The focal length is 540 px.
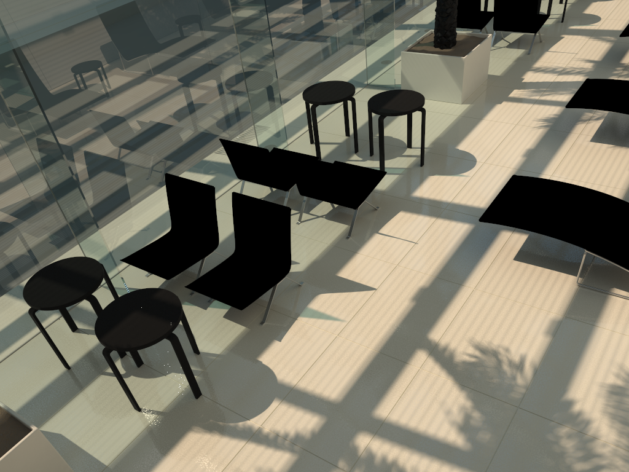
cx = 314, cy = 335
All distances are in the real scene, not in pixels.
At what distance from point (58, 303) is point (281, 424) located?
2083 millimetres

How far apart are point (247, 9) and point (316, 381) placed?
13.9 feet

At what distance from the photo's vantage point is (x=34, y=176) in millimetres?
4790

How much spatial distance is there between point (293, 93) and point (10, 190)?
412 cm

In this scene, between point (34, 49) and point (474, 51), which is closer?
point (34, 49)

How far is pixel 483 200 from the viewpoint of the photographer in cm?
610

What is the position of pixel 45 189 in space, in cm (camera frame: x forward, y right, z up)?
(491, -247, 134)

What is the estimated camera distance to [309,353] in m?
4.74

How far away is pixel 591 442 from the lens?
3.81m

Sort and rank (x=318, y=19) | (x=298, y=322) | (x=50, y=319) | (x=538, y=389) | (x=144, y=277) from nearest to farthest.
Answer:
(x=538, y=389) < (x=298, y=322) < (x=50, y=319) < (x=144, y=277) < (x=318, y=19)

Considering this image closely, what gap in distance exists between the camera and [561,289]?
4.94 metres

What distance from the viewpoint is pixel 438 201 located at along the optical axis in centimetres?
619

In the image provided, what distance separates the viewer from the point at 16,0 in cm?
421

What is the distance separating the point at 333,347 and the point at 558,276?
2.26 meters

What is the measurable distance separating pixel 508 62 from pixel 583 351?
21.2ft

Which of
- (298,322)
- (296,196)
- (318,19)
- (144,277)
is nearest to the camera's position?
(298,322)

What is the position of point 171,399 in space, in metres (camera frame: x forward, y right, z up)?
(4.55, -1.21, -0.54)

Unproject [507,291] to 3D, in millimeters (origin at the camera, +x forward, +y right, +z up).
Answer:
(4997, 1803, 411)

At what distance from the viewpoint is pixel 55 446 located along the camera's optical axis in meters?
4.34

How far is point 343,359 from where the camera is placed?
15.2ft

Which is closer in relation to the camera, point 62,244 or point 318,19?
point 62,244

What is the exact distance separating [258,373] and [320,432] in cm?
84

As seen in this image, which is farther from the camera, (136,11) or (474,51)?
(474,51)
